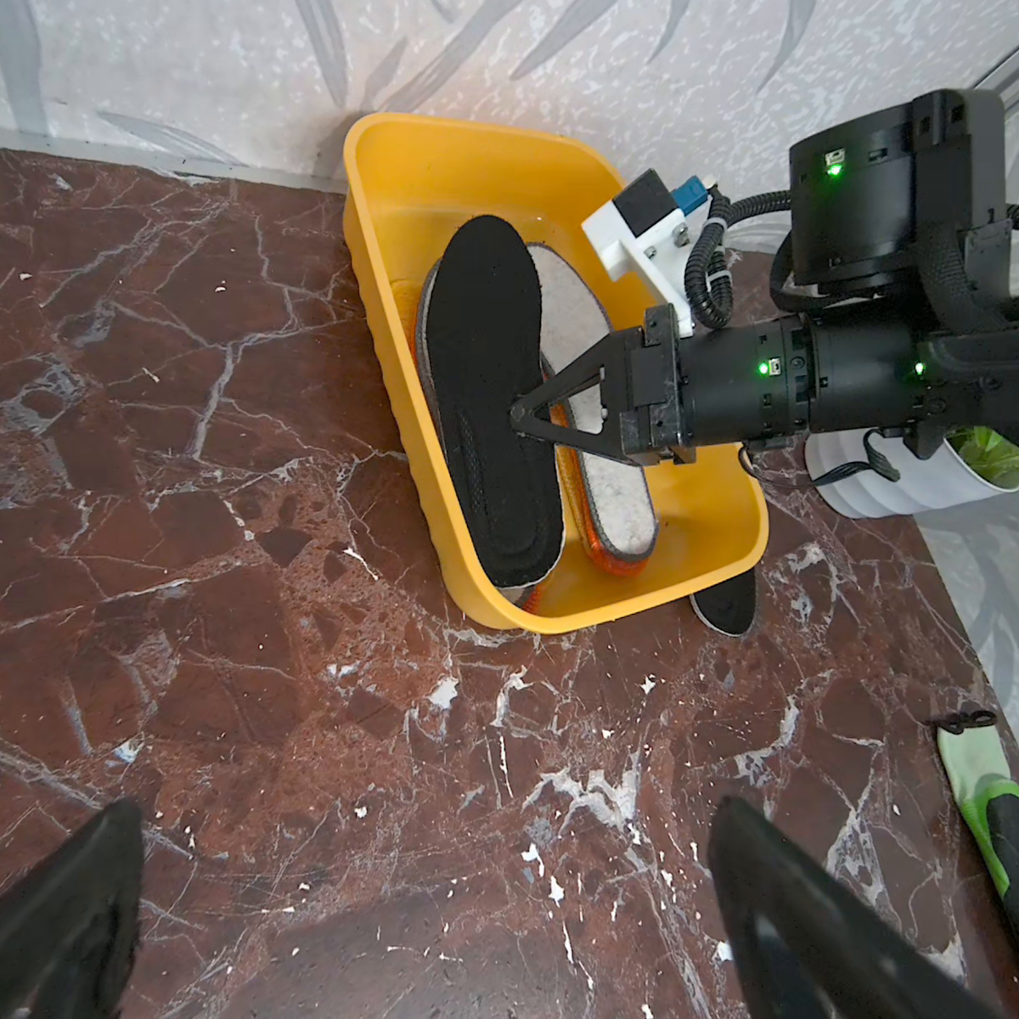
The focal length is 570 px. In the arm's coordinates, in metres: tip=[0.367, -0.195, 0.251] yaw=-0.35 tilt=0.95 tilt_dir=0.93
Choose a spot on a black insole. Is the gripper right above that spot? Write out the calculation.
Black insole: pixel (486, 284)
Going straight down, the gripper lands at: (262, 801)
Error right in the image ≈ 0.110 m
Error up in the image ≈ 0.303 m
Image right, in the arm's axes = (cos(yaw), sin(yaw)) = (cos(-0.35), sin(-0.35)) = (0.939, -0.343)
Image up, in the arm's axes = (-sin(yaw), cos(yaw)) = (0.343, 0.939)
Move = error right × image right + error up × image up = 0.110 × (0.939, -0.343) + 0.303 × (0.343, 0.939) = (0.207, 0.247) m
Target = tip + move = (0.367, -0.195) + (0.207, 0.247) = (0.574, 0.052) m
Distance to move = √(0.207² + 0.247²) = 0.322 m
Lined up (within 0.02 m)? 0.322 ≥ 0.02, so no
